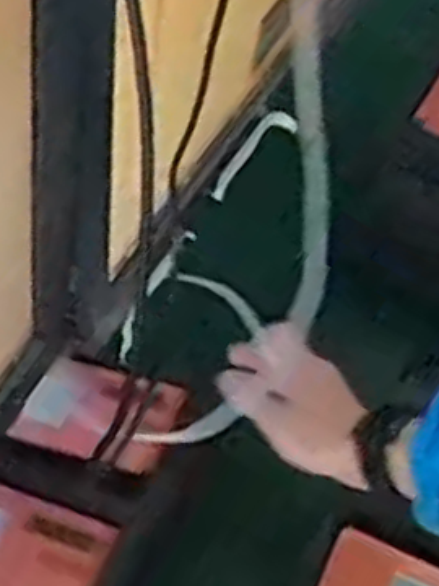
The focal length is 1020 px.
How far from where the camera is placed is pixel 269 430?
0.688 m

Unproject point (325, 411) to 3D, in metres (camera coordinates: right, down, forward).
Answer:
(0.072, 0.079, 0.692)

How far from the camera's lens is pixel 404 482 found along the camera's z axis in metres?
0.638

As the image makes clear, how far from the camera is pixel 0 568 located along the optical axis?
0.740 meters

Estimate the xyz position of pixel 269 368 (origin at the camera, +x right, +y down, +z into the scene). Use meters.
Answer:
(0.036, 0.053, 0.730)

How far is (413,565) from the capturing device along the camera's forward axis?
0.771 m

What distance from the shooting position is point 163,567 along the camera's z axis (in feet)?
2.465

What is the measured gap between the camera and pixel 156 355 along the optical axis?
2.525 ft

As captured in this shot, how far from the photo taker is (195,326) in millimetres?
753

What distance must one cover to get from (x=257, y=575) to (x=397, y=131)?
356 mm

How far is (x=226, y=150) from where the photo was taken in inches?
17.54

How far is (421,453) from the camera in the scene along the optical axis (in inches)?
23.64

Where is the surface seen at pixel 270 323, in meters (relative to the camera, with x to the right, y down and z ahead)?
(0.037, 0.021, 0.735)
